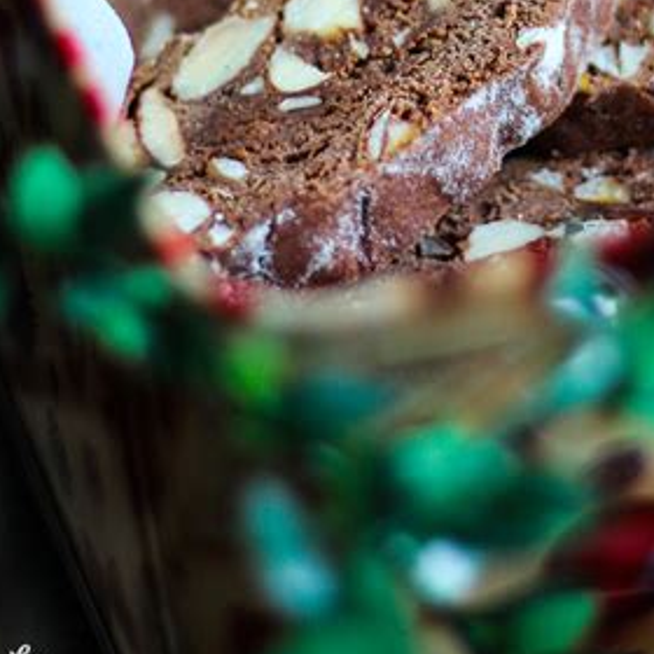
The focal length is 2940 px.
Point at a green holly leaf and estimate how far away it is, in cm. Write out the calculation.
Position in the image: (475, 491)
Opposite edges: (384, 465), (573, 517)
Span in the image = sqrt((573 - 384)**2 + (517 - 465)**2) = 196 px
Physical span ~ 1.8 cm
Depth = focal length * physical span / span in the image = 2940 * 1.8 / 196 = 27.0 cm
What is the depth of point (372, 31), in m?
0.368
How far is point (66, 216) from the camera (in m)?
0.264
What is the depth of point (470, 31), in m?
0.362
